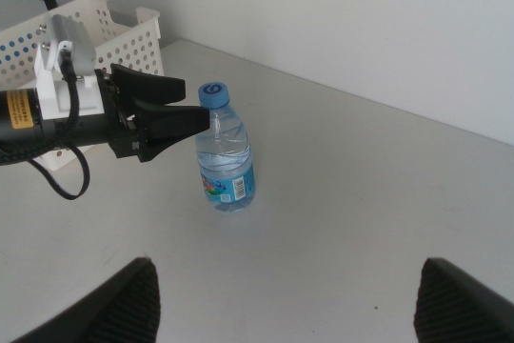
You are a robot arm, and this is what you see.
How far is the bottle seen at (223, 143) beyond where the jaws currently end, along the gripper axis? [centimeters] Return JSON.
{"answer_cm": 35.0}
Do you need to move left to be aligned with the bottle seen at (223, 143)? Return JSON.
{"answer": true}
